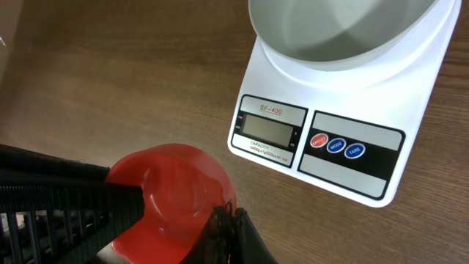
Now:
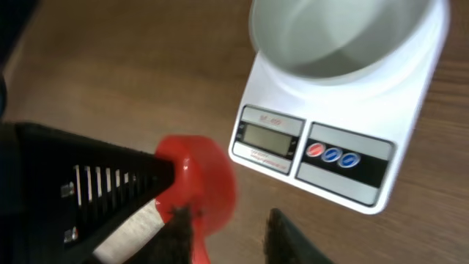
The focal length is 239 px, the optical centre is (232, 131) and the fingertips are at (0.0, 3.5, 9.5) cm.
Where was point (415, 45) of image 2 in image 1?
[432, 22]
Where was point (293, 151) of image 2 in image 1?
[295, 142]
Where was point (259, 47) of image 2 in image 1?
[256, 31]
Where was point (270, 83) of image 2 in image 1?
[270, 71]
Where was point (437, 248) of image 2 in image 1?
[448, 242]
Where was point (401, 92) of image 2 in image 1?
[413, 77]
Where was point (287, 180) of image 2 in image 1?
[289, 173]
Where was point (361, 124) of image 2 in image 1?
[367, 112]
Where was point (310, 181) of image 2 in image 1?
[313, 173]
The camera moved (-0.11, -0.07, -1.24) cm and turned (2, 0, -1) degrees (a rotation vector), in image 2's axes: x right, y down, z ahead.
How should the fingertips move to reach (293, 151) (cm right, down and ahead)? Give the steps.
Same point in image 1: (295, 142)
Lens distortion: small
Without the rotation = (295, 142) rotated by (-2, 0, 1) degrees = (295, 151)
Parallax in x = 295 - 293 = 2 px, too small to triangulate
Estimated depth ≈ 22.7 cm
Right of the camera = (x - centre x) * depth / focal length = (293 - 232) * 22.7 / 239 = 5.8 cm
Down from the camera = (y - centre y) * depth / focal length = (151 - 131) * 22.7 / 239 = 1.9 cm
Offset = (right, down, depth) - fingertips = (5.8, 1.9, 22.7) - (0.0, 3.5, 9.5) = (5.8, -1.6, 13.2) cm
Between the fingers? no
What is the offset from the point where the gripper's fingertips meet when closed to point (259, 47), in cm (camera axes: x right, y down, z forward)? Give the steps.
Same point in image 1: (256, 31)
Lens distortion: small
Without the rotation = (256, 31) rotated by (-2, 0, 1) degrees = (257, 41)
Parallax in y = 41 - 47 = -6 px, too small to triangulate
Estimated depth ≈ 18.5 cm
Right of the camera = (x - centre x) * depth / focal length = (259 - 232) * 18.5 / 239 = 2.1 cm
Down from the camera = (y - centre y) * depth / focal length = (47 - 131) * 18.5 / 239 = -6.5 cm
Offset = (right, down, depth) - fingertips = (2.1, -6.5, 18.5) - (0.0, 3.5, 9.5) = (2.1, -10.0, 9.0) cm
Between the fingers? no
